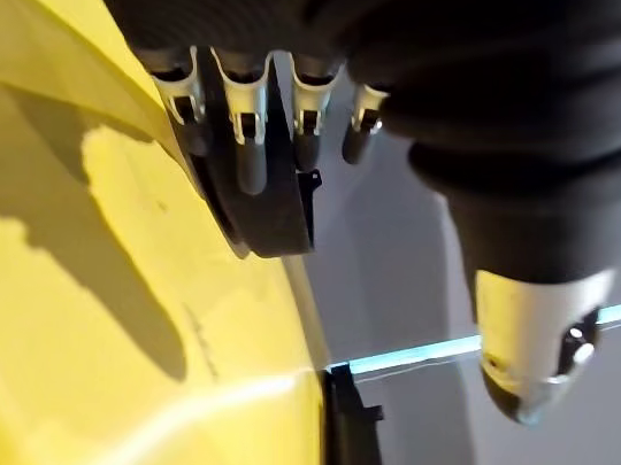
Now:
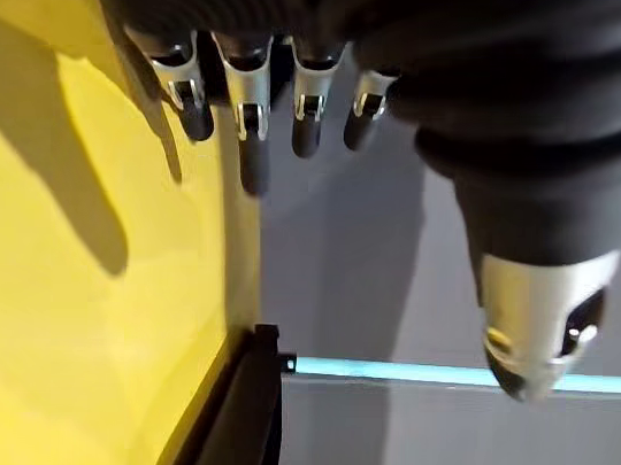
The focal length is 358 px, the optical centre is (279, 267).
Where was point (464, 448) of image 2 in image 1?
hidden
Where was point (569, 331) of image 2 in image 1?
on the gripper
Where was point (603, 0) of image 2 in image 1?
on the gripper
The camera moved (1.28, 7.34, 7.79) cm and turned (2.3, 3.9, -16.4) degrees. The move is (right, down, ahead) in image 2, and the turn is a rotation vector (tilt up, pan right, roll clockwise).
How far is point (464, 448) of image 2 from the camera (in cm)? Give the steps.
Same point in image 1: hidden, so can't triangulate
Depth by eye ≈ 71.1 cm
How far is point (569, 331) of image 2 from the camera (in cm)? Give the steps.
Same point in image 1: it moves with the camera, so can't triangulate
Depth by eye ≈ 7.6 cm
